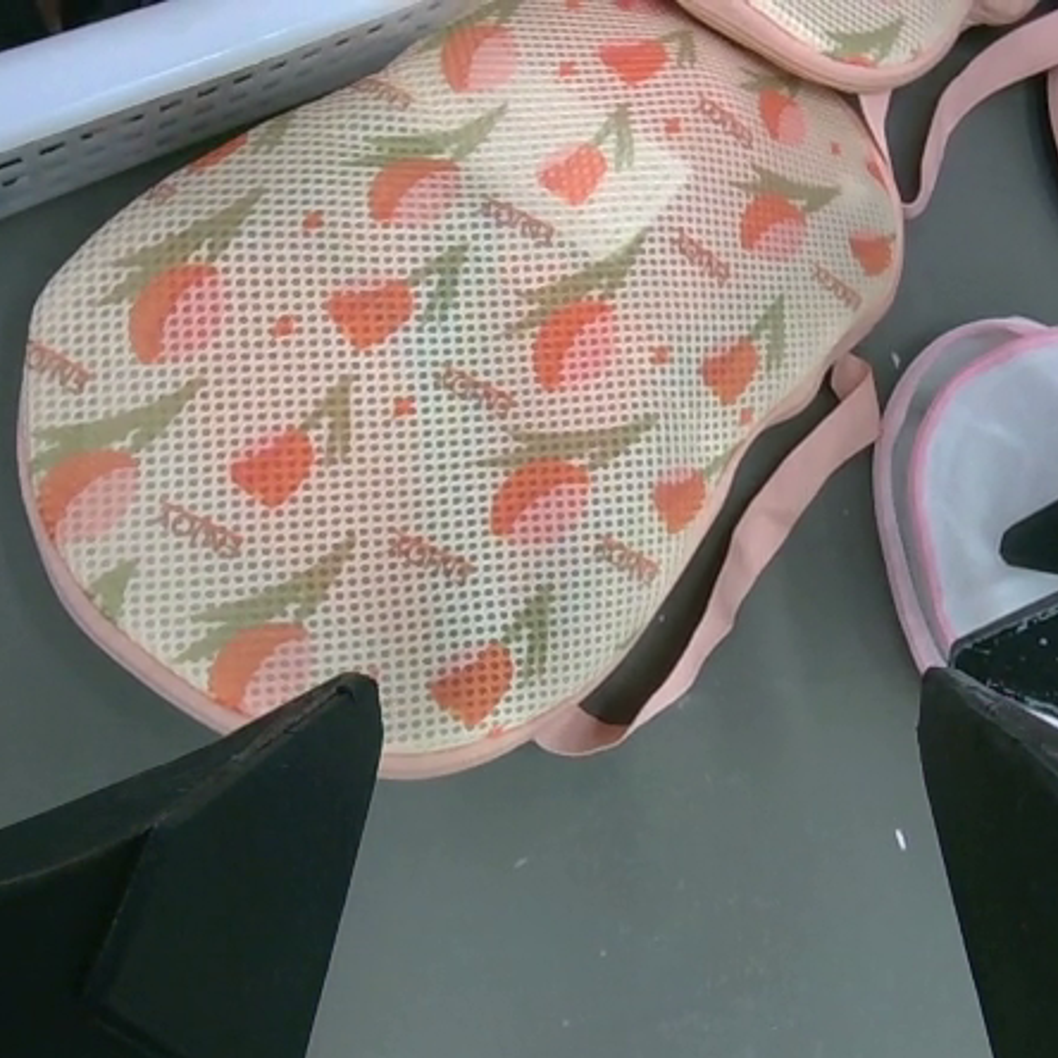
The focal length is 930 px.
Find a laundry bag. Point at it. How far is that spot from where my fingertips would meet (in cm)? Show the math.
Where the fingertips would meet: pixel (644, 693), depth ≈ 14.9 cm
Laundry bag: pixel (401, 394), depth ≈ 25.4 cm
Ahead = object depth - fingertip depth = 25.4 - 14.9 = 10.5 cm
Right of the fingertips ≈ -6.6 cm
Down from the fingertips ≈ -6.8 cm
Distance = sqrt(ahead^2 + right^2 + down^2) = sqrt(10.5^2 + (-6.6)^2 + (-6.8)^2) = 14.1 cm
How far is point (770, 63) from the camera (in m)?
0.33
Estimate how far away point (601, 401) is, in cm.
26.6
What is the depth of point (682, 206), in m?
0.28
